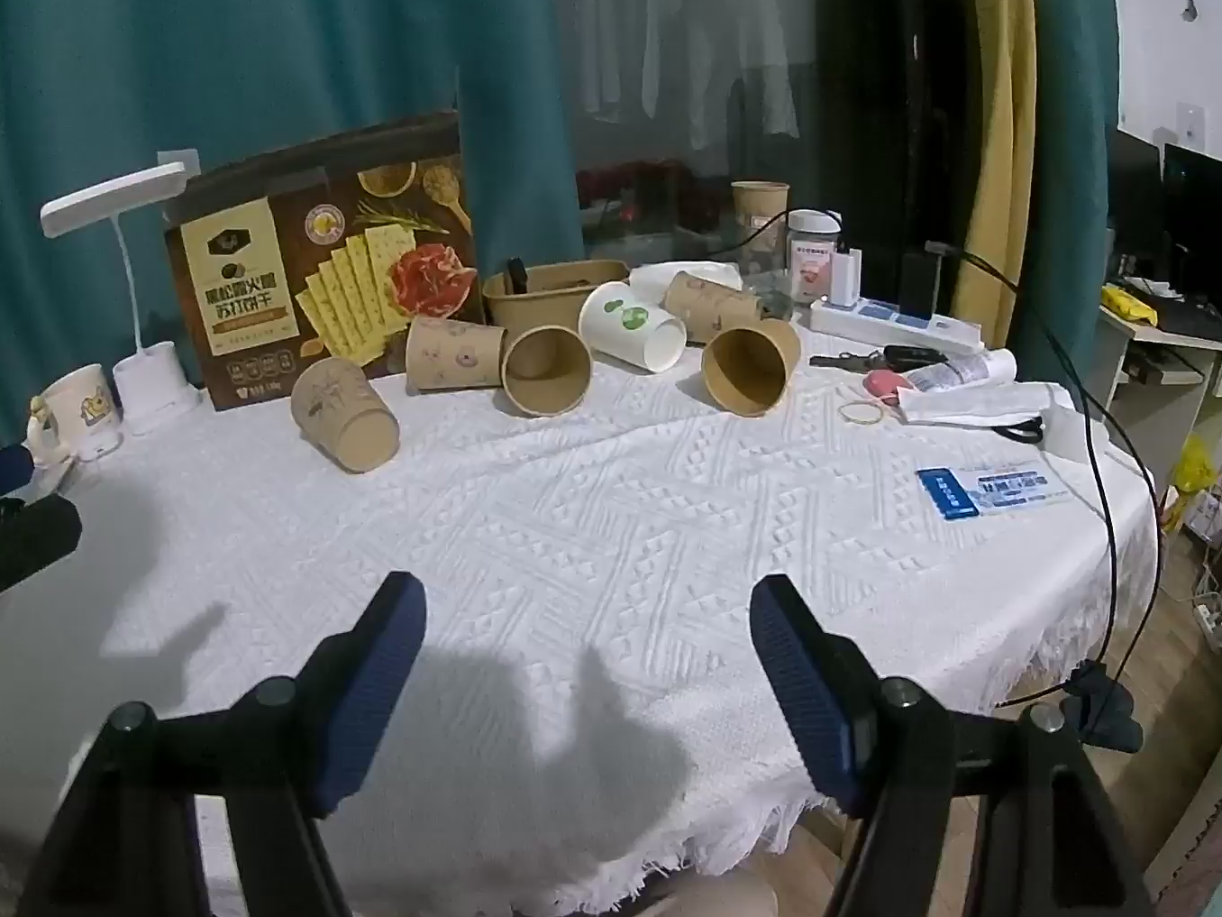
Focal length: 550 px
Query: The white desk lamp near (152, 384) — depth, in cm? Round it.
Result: 52 cm, roughly.
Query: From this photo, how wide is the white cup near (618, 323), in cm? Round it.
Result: 6 cm wide.
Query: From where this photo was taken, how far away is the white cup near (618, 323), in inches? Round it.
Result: The white cup near (618, 323) sits about 19 in away.
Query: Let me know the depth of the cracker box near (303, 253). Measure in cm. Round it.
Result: Roughly 48 cm from the viewpoint.
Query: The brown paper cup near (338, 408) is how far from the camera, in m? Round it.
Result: It's about 0.38 m away.
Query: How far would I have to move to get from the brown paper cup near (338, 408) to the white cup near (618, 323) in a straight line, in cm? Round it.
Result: They're about 25 cm apart.
